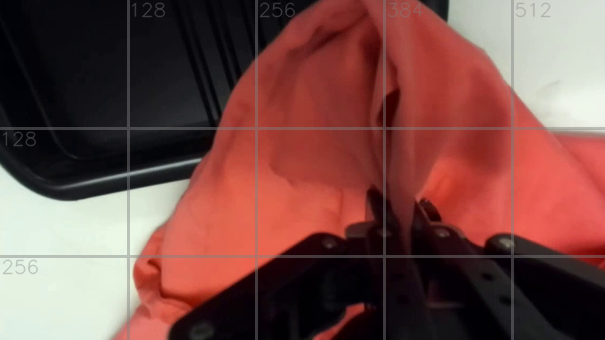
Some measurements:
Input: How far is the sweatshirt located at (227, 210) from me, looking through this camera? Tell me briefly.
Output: I'd say 224mm.
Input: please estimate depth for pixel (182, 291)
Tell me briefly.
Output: Maybe 261mm.
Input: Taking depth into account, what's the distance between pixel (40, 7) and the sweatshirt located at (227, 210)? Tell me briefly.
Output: About 154mm.
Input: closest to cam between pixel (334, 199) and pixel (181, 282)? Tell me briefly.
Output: Going with pixel (334, 199).
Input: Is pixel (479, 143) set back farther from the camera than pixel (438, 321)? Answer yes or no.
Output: yes
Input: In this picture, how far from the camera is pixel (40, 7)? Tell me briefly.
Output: Looks like 223mm.
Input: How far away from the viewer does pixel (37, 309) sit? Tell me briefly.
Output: Close to 301mm.
